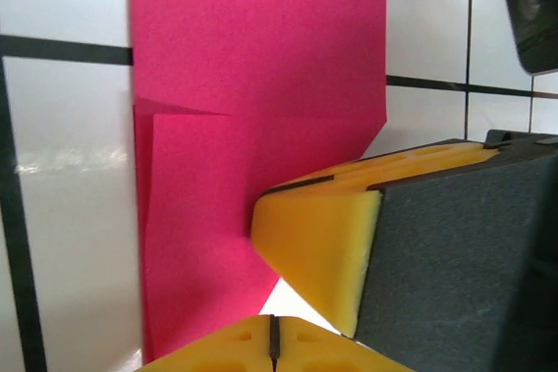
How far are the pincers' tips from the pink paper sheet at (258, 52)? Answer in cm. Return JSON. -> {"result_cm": 7.6}
